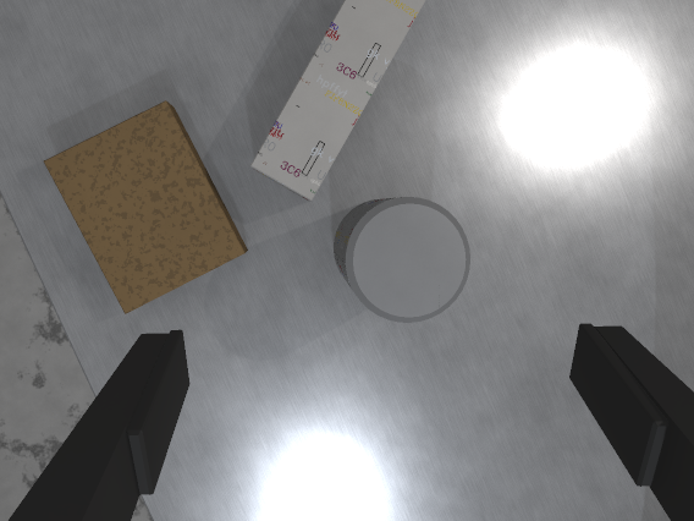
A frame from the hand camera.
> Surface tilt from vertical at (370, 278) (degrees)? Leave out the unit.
90
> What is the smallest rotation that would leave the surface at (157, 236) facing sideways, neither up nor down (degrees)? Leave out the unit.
90
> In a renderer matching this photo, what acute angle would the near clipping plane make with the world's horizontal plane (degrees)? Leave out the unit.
8
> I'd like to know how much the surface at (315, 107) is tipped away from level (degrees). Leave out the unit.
0
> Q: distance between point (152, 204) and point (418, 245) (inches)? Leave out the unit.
8
